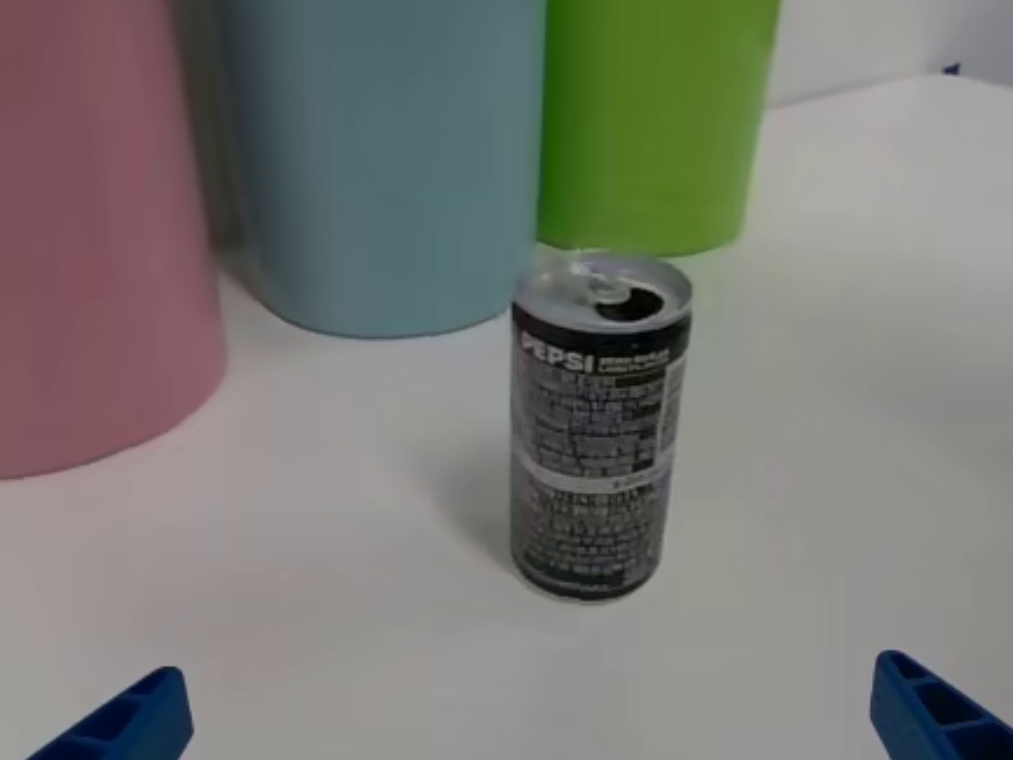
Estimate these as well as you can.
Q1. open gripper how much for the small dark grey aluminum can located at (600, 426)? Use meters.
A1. My estimate is 0.050 m.

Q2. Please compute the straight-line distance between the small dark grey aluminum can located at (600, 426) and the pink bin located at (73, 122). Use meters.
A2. approx 0.202 m

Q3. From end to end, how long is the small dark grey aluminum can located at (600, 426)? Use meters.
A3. around 0.111 m

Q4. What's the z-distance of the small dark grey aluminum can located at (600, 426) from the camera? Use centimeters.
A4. Estimated at 26.2 cm.

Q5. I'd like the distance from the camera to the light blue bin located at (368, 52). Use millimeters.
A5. It's roughly 369 mm from the lens.

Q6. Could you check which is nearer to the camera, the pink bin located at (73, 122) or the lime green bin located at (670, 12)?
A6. I'd say the pink bin.

